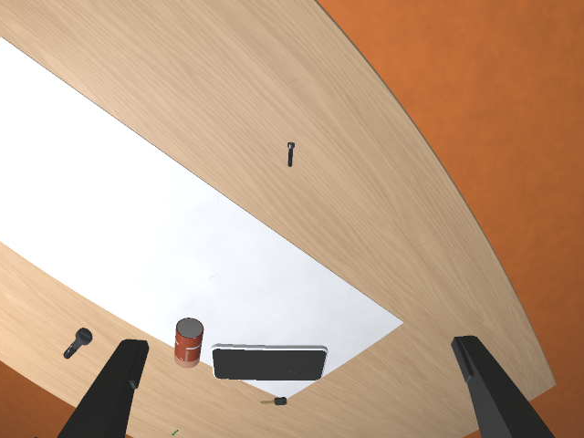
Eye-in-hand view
Question: So how far is the battery @ x=188, y=342 from the key @ x=276, y=401? In inches, please.
Answer: 8.2

Question: Roughly how far is the bolt @ x=290, y=153 from the phone @ x=268, y=362 in the actual scene? In inches, please.
Answer: 11.3

Question: What depth does the camera see the key @ x=276, y=401 at? In inches, please.
Answer: 21.5

